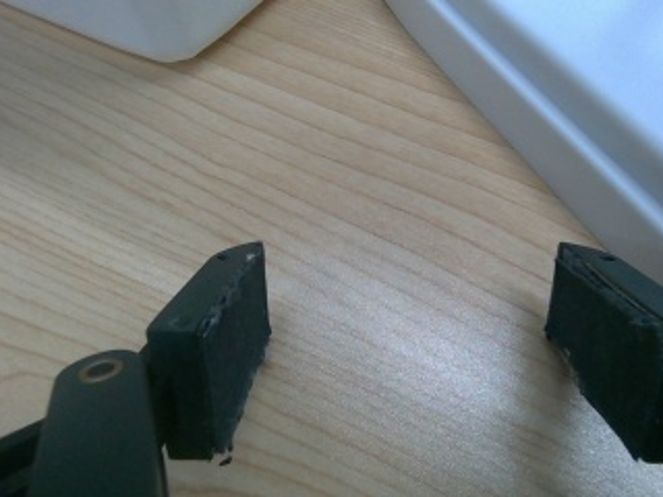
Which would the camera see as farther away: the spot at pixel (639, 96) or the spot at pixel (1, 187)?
the spot at pixel (1, 187)
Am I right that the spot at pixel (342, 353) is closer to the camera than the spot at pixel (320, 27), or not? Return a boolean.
true
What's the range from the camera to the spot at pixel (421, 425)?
9.6 cm
